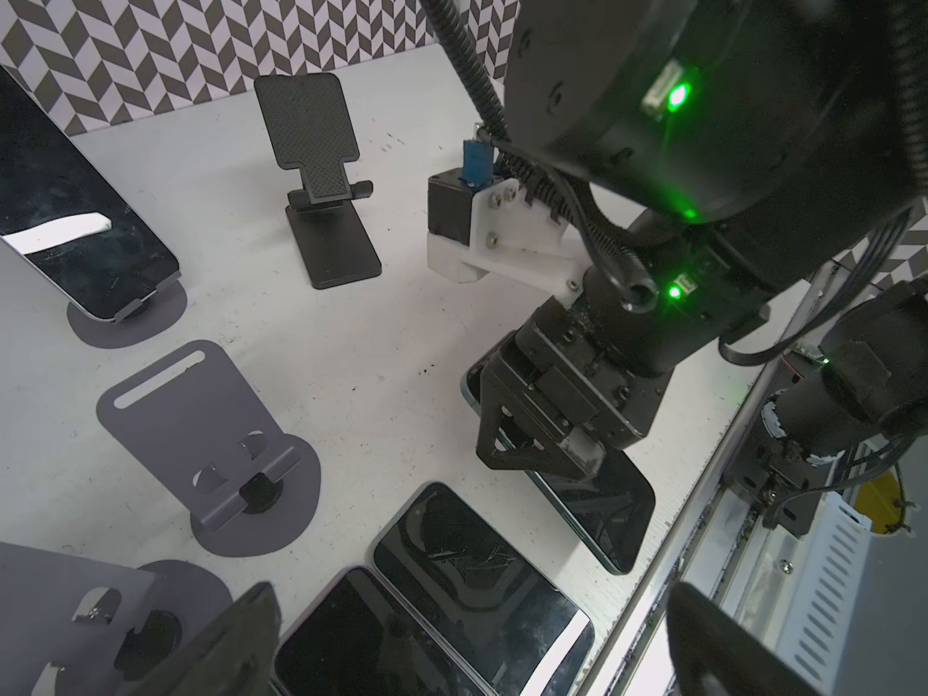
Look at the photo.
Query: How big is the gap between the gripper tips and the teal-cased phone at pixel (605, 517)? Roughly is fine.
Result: About 7 inches.
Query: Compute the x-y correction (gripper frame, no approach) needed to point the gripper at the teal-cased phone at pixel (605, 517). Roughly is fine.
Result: 4 inches right; 4 inches down.
